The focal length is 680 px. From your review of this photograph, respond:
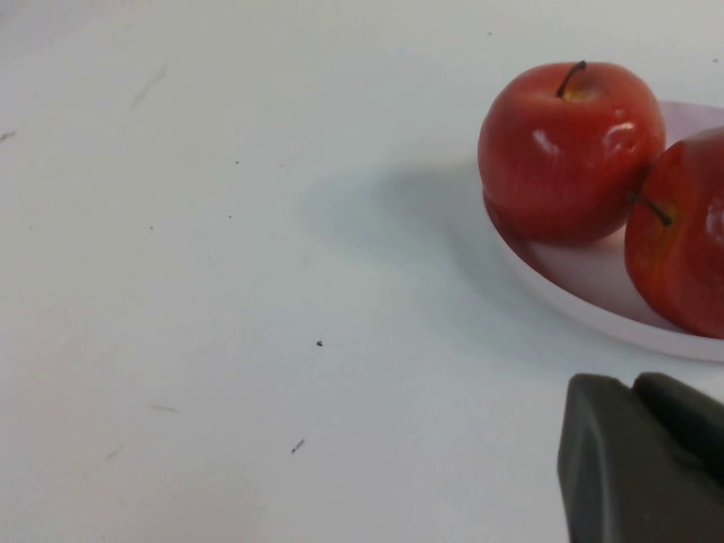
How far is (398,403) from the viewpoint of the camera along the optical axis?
0.268 m

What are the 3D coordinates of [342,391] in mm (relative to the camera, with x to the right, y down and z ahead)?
(-6, 42, 274)

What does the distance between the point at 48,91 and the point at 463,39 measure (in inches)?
11.86

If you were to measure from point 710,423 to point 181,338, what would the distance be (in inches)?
9.54

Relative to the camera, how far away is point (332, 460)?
0.251 metres

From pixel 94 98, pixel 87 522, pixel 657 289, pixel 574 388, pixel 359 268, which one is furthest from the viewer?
pixel 94 98

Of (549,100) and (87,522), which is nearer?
(87,522)

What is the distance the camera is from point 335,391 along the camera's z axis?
274 mm

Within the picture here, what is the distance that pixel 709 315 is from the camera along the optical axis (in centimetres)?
25.8

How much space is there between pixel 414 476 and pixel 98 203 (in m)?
0.241

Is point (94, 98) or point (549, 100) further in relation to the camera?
point (94, 98)

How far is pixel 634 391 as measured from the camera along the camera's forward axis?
0.104m

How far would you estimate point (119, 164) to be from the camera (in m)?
0.410

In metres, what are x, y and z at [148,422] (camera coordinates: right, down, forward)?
(-0.081, 0.053, 0.268)

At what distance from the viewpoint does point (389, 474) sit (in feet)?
0.803

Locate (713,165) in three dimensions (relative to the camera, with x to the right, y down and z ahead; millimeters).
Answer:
(126, -43, 247)

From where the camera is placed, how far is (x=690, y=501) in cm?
7.3

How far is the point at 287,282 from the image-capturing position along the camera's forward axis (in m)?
0.325

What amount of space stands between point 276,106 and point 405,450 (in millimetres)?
279

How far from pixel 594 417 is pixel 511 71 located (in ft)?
1.380

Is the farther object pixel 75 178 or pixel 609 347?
pixel 75 178

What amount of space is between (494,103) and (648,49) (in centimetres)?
24.6

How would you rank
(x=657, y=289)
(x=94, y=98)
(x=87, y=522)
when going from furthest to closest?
(x=94, y=98) > (x=657, y=289) > (x=87, y=522)
